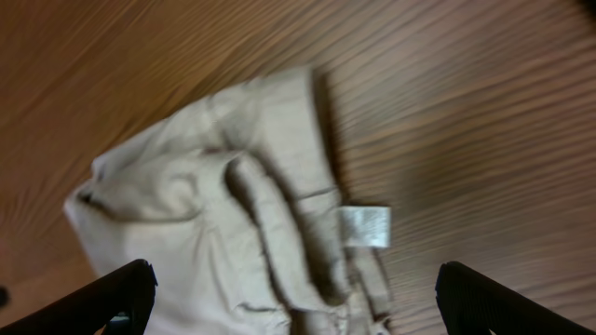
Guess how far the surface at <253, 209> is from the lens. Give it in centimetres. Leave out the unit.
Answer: 23.1
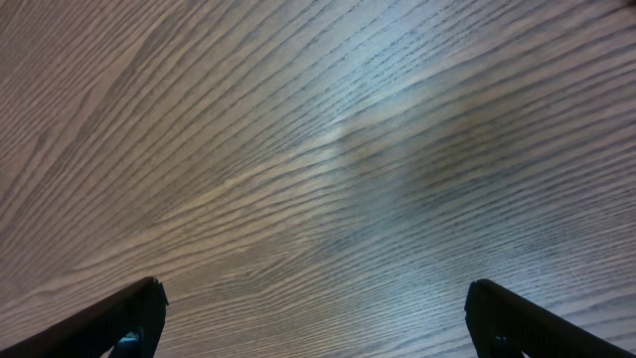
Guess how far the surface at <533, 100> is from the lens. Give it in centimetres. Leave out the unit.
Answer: 17.4
